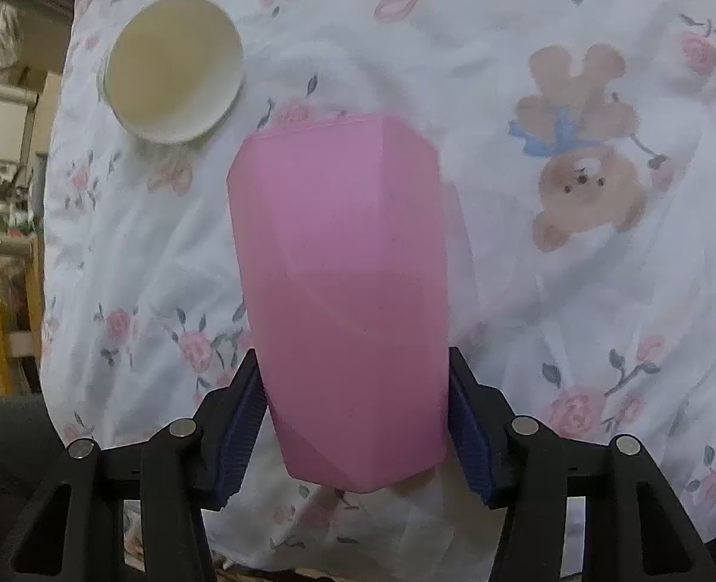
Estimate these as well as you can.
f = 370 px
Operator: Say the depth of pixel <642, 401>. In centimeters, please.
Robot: 8.5
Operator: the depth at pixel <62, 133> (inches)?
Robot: 8.6
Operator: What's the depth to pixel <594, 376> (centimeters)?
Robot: 9.5
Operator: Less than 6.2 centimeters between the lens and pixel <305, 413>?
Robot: nope
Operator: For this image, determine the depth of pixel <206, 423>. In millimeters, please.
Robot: 84
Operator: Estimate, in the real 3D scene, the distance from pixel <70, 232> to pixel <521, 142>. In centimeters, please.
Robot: 29.6
